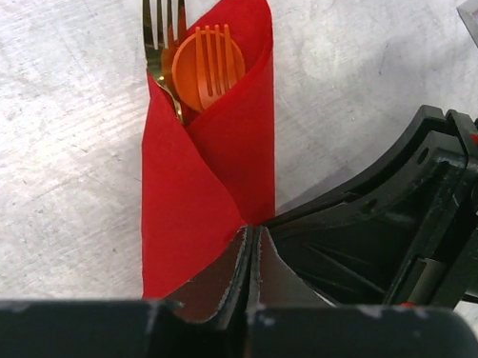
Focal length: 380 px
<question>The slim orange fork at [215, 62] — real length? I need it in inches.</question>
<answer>It comes to about 1.4 inches.</answer>
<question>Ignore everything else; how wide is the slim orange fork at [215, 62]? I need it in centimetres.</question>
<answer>2.1 centimetres wide.</answer>
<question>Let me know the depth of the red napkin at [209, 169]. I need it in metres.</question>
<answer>Approximately 0.189 metres.</answer>
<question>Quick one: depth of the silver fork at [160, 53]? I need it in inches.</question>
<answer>Around 8.0 inches.</answer>
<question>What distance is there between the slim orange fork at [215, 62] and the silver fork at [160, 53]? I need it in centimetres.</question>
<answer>Straight line: 3.1 centimetres.</answer>
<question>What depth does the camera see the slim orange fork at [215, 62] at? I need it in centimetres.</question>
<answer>I'd estimate 19.9 centimetres.</answer>
